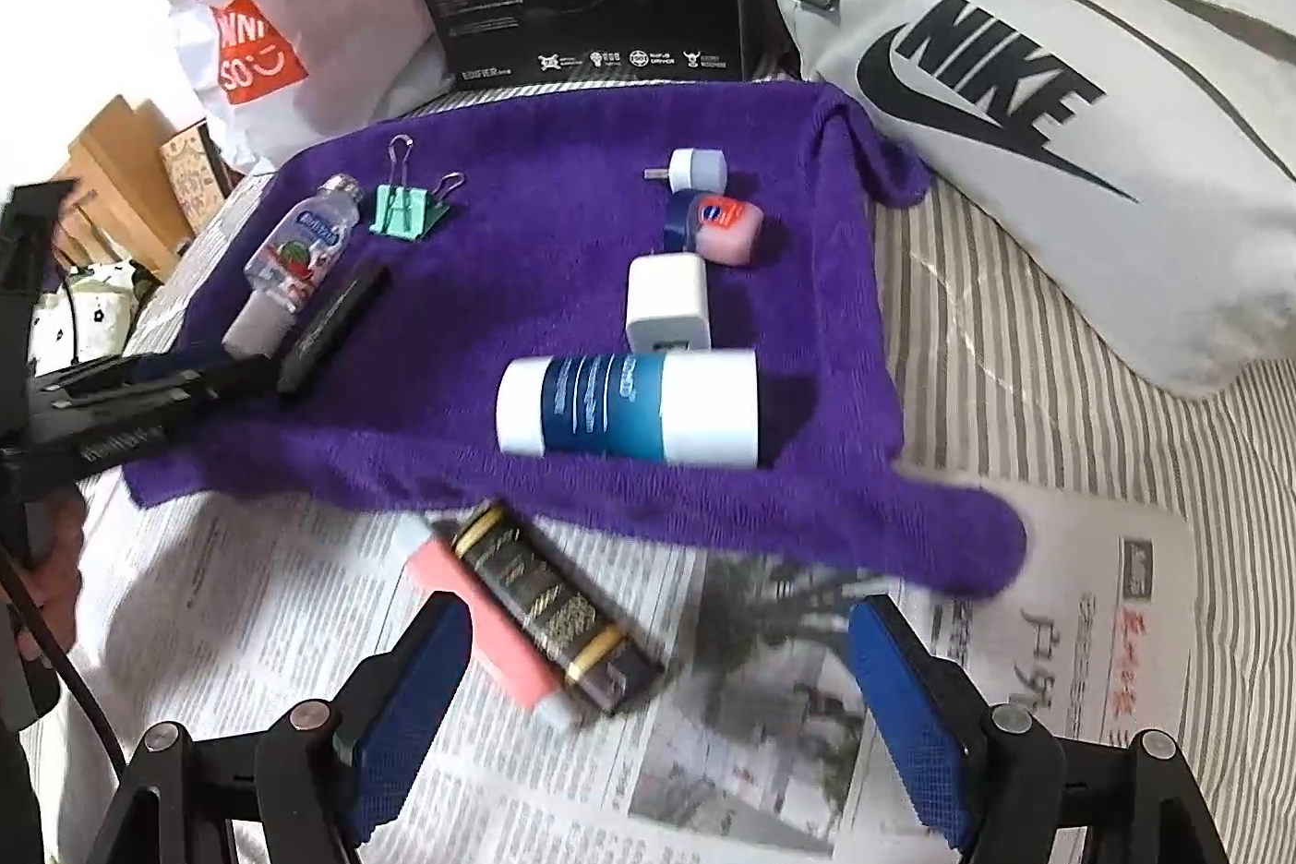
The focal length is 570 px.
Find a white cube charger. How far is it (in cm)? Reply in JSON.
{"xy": [666, 286], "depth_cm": 18.3}
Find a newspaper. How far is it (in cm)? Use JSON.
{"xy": [723, 848], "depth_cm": 13.0}
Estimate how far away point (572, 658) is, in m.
0.153
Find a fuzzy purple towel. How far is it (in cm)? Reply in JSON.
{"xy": [522, 270], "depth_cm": 23.2}
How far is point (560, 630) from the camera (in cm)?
15.7
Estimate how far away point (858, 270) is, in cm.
16.9
